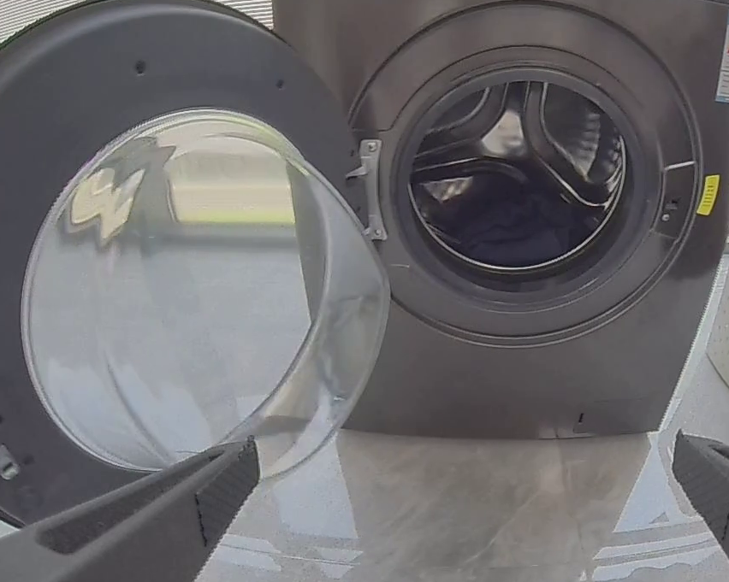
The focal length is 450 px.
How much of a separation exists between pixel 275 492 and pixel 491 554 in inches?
13.75

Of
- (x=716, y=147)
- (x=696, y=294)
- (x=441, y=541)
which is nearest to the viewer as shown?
(x=716, y=147)

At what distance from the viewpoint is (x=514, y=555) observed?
578mm

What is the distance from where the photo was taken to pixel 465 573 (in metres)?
0.571

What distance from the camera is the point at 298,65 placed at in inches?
14.17

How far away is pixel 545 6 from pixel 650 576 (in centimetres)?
76.0

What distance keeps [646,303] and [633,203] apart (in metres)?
0.157

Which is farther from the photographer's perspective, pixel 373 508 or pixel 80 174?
pixel 373 508

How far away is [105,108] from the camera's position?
24.5cm

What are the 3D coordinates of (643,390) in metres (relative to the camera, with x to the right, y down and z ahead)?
(0.439, 0.177, 0.626)

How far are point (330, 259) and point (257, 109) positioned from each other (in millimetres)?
141

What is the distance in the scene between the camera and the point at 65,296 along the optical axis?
0.848 ft

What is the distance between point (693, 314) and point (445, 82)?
0.482 m

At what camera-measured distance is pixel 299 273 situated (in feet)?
1.302

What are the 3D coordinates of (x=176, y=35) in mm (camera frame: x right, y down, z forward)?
(-132, -164, 262)

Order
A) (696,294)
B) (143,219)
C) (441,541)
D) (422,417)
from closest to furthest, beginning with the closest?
(143,219) < (696,294) < (441,541) < (422,417)

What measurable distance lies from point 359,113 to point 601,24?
0.289 meters

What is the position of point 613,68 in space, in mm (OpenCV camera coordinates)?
(268, -242, 394)

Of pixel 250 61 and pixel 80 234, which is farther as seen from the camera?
pixel 250 61

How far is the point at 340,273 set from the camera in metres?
0.401

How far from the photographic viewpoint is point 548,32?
1.278ft

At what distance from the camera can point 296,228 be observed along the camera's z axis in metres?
0.381

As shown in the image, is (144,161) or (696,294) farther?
(696,294)
